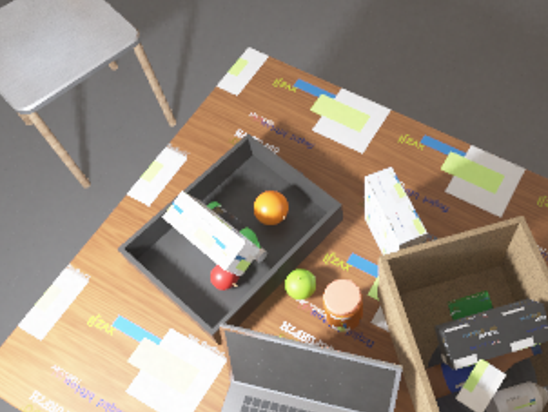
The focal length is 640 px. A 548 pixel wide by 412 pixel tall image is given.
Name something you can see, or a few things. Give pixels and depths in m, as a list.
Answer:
- card (479, 387): 1.113 m

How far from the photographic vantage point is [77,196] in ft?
7.862

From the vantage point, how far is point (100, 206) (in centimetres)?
236.6

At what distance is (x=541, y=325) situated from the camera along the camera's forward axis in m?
1.122

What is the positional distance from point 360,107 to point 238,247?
547mm

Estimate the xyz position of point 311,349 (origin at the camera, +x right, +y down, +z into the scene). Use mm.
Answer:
(68, 259, 1153)

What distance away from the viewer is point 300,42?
8.607ft

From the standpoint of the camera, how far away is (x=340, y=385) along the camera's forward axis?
3.987 feet

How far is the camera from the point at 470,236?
3.957 ft

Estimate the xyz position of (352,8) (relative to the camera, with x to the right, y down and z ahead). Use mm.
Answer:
(334, -828, 2682)

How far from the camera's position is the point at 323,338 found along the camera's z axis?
1373mm

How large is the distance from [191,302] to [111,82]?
1.439m

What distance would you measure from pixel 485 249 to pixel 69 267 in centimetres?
93.1

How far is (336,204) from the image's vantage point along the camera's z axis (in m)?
1.441
